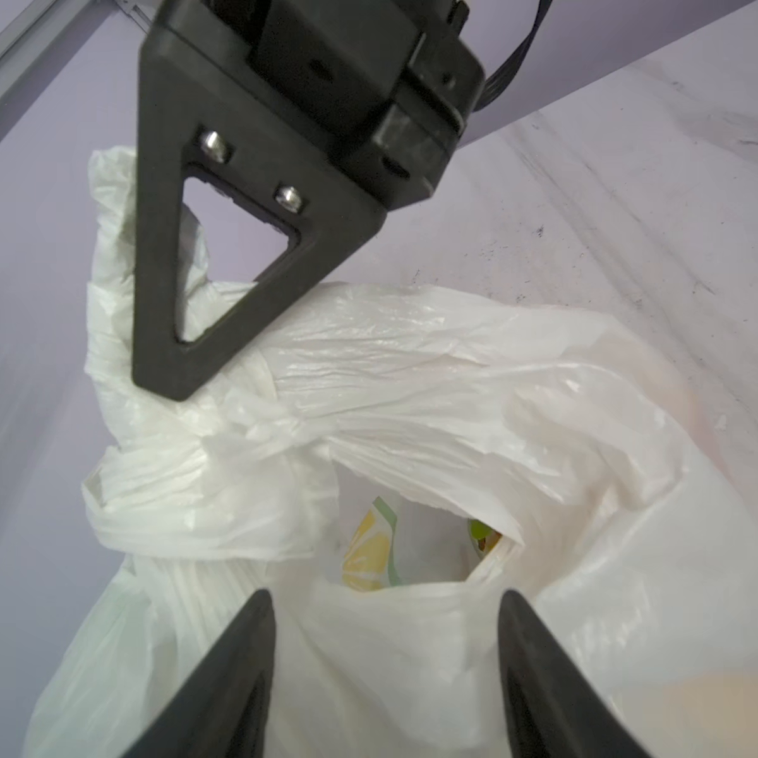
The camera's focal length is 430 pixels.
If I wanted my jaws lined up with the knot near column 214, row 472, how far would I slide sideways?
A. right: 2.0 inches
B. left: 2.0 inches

B

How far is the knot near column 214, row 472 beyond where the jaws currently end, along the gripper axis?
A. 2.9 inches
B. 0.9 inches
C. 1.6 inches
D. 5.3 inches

C

